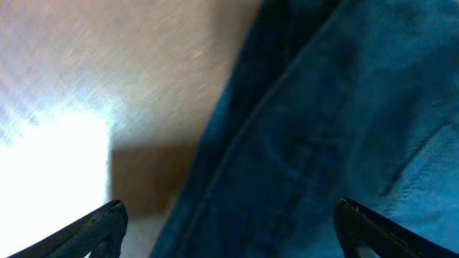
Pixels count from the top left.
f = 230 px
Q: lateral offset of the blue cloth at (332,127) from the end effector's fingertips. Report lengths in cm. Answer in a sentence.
That's 6.0 centimeters to the right.
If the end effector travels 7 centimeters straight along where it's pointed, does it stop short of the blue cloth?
no
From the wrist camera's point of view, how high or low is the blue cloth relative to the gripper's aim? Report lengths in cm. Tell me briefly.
A correction of 1.4 centimeters up.
